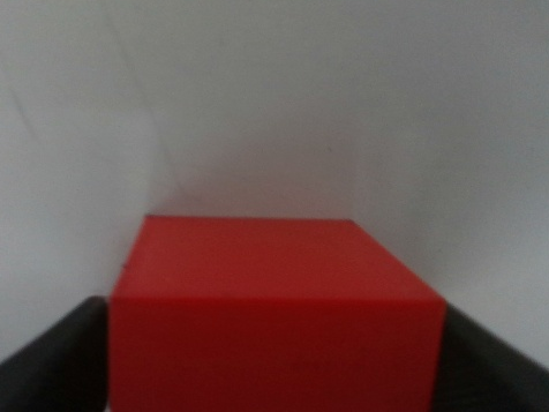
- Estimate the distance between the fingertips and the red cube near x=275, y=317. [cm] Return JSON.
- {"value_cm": 3.3}
